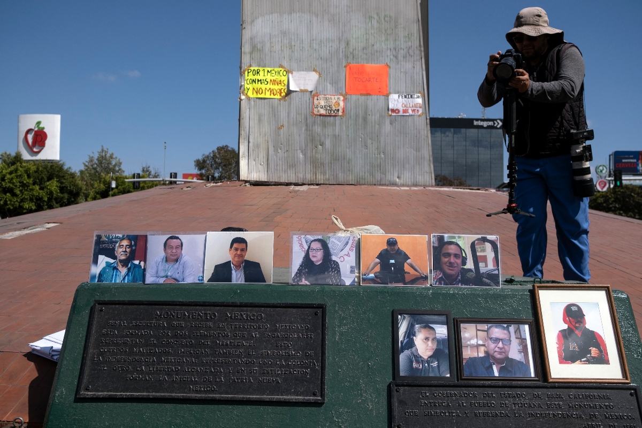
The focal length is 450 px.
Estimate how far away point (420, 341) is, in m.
2.104
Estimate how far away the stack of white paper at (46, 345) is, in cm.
282.4
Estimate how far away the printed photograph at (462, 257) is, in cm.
227.3
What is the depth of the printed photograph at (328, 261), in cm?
227.9
